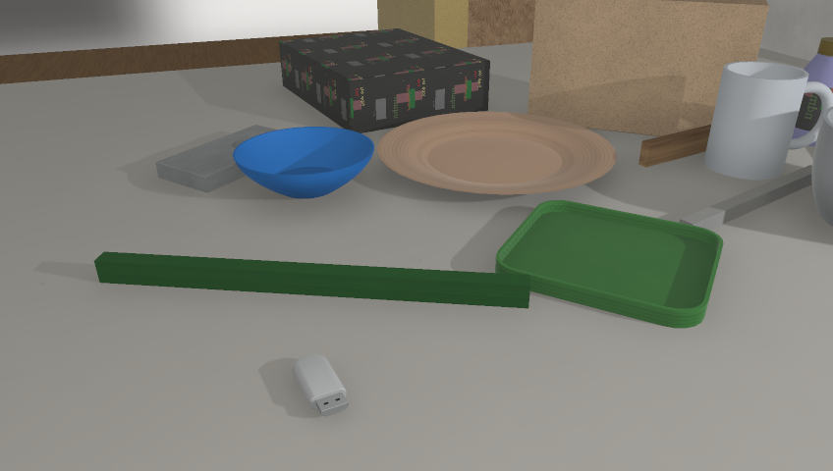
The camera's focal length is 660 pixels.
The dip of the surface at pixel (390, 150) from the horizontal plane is 11°.
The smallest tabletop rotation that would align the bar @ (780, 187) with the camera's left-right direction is 35°.
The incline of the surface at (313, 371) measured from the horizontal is 0°.
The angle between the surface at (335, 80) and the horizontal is 90°.
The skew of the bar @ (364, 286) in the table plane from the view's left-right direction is 7°.
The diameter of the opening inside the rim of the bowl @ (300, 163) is 116 millimetres.
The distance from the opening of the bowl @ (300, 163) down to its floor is 29 millimetres.
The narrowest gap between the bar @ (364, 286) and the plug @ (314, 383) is 66 millimetres.
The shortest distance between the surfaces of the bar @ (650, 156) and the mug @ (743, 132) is 9 millimetres.
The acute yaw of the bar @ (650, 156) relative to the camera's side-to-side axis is 30°.
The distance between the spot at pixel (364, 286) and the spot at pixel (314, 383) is 93 millimetres.
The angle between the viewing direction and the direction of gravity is 62°.
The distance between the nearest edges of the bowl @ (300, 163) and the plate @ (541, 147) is 17 millimetres.
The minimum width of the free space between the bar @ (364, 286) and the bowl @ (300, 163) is 100 millimetres.
